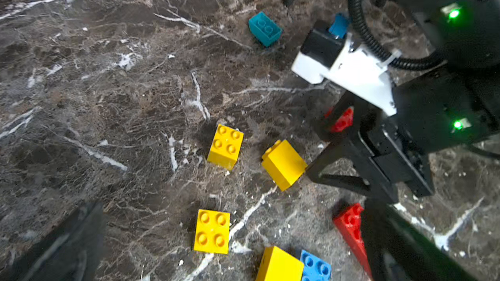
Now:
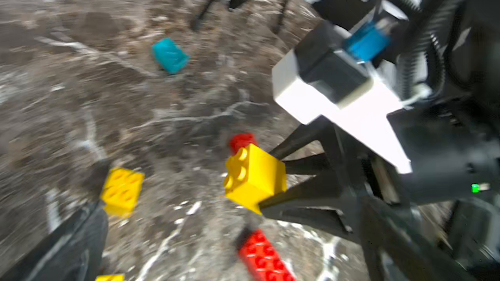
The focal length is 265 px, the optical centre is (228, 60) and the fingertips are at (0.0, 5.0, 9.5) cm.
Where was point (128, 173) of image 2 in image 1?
[231, 130]
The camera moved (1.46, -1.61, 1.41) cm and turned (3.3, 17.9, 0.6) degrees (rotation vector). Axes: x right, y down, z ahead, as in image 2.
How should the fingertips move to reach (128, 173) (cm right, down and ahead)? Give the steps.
In image 1: (231, 130)
Lens distortion: small, but non-square pixels can throw off triangulation
Depth by eye: about 27.4 cm
Right of the camera: about -10.3 cm
Down from the camera: about 11.0 cm
From the fingertips = (right, down, depth) - fingertips = (-10.3, 11.0, 27.4) - (0.0, 5.0, 9.5) = (-10.3, 6.0, 17.9) cm
Is that point where the fingertips would close? no
